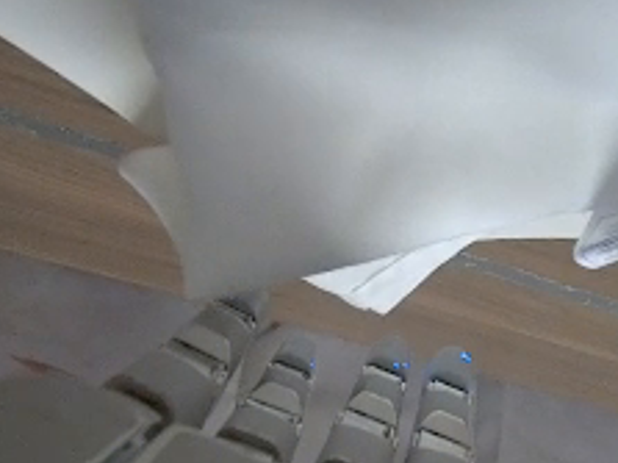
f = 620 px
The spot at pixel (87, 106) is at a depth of 28.8 cm.
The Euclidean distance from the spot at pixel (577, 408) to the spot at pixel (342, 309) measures 31.2 cm.
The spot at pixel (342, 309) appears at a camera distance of 48.1 cm.
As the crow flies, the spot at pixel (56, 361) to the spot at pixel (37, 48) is 35.3 cm.
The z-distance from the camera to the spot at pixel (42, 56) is 21.6 cm.
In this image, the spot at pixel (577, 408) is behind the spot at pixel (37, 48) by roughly 39.8 cm.
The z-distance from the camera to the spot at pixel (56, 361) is 51.1 cm.
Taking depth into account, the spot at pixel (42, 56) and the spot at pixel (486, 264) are 23.3 cm apart.
